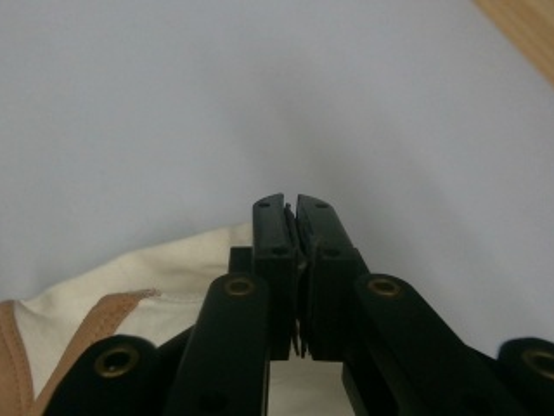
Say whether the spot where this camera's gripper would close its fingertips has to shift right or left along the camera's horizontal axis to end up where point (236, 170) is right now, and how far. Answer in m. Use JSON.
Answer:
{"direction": "left", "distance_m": 0.021}

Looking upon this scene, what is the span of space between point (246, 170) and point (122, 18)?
0.118 metres

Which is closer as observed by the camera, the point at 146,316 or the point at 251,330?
the point at 251,330

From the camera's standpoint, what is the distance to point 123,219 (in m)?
0.163

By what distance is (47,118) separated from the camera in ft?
0.581

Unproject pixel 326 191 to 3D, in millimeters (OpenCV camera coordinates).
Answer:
(23, -8, 181)

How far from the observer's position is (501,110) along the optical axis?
21.3 cm

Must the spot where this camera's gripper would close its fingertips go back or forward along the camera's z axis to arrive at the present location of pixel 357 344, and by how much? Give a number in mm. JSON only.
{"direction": "back", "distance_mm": 38}

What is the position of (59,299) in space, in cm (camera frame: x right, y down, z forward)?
(-8.8, 3.7, 14.7)

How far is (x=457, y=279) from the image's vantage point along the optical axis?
17.2 centimetres

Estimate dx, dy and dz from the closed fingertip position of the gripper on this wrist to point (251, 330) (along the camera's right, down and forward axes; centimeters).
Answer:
(-0.5, 1.4, -5.1)

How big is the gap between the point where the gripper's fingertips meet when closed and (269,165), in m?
0.075

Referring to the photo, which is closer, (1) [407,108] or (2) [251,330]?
(2) [251,330]

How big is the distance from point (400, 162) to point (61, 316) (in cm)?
16.9

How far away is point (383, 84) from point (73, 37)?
0.562 feet

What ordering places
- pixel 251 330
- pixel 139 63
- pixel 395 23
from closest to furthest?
1. pixel 251 330
2. pixel 139 63
3. pixel 395 23

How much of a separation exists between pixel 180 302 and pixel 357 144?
4.50 inches

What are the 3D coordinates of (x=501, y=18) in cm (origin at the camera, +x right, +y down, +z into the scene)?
(14.7, -12.5, 25.6)

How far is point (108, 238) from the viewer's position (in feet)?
0.522

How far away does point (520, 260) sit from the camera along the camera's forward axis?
0.179 metres

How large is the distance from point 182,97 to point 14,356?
136 mm

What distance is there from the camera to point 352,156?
0.190 meters

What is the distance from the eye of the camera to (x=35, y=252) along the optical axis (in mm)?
153

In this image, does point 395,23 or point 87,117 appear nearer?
point 87,117

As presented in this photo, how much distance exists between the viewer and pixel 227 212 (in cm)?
17.0

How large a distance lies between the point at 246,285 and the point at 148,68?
162mm

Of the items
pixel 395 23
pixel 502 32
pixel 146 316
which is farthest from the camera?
pixel 502 32
